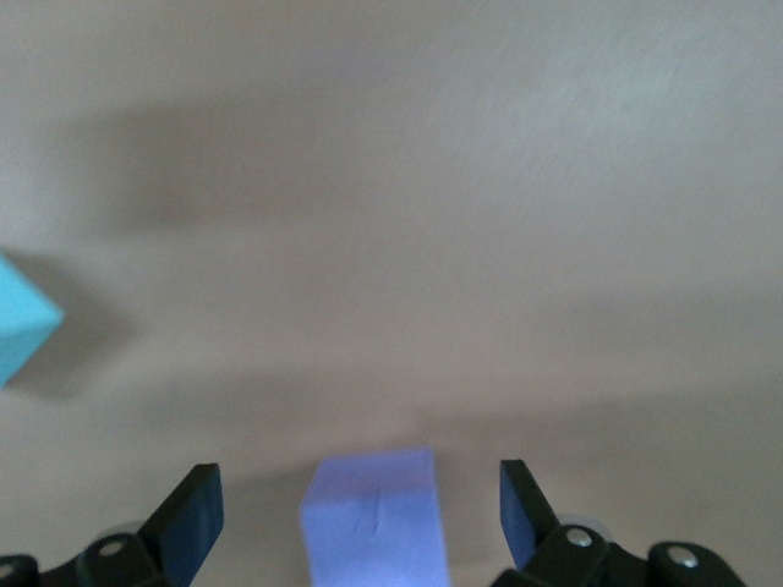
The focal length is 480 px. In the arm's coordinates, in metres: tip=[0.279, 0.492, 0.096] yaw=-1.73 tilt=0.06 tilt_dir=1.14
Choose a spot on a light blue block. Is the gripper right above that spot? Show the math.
Light blue block: pixel (371, 510)
Where the gripper would land: (382, 384)
Error right in the image: about -0.001 m
Error up in the image: about -0.039 m
Image right, in the arm's axes = (cos(yaw), sin(yaw)) = (cos(-1.73), sin(-1.73)) = (-0.159, -0.987)
Image up, in the arm's axes = (-sin(yaw), cos(yaw)) = (0.987, -0.159)
Move = error right * image right + error up * image up = -0.001 * (-0.159, -0.987) + (-0.039) * (0.987, -0.159) = (-0.038, 0.007) m
Goal = tip + move = (0.279, 0.492) + (-0.038, 0.007) = (0.241, 0.499) m
Distance to move = sqrt((-0.038)^2 + 0.007^2) = 0.039 m
Lined up (within 0.02 m)? 0.039 >= 0.02, so no
